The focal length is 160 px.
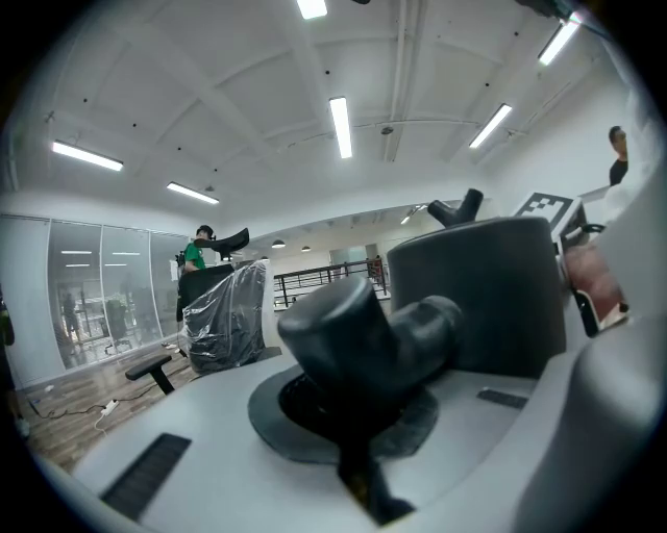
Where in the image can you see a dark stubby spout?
(349,334)

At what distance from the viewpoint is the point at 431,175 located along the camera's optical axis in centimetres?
318.0

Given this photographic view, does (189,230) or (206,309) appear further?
(189,230)

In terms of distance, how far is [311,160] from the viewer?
3353mm

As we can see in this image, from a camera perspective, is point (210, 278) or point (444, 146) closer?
point (210, 278)

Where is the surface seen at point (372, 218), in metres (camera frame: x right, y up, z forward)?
(1.340, 1.703, 5.261)

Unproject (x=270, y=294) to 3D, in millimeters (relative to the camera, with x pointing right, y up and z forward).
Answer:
(-314, -135, 737)

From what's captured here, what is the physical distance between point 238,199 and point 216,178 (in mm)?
896

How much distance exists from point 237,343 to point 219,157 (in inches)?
161.18

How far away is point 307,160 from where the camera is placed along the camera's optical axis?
3330mm

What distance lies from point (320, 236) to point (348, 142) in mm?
3538

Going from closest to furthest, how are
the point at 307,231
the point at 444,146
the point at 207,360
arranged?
the point at 207,360 < the point at 444,146 < the point at 307,231

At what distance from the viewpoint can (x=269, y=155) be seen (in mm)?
2965

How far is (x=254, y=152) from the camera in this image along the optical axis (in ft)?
9.194

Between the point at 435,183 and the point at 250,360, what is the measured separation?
14.985 ft

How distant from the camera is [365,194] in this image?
3494mm

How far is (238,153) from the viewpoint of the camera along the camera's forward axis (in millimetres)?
2715

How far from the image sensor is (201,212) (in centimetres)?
363.7
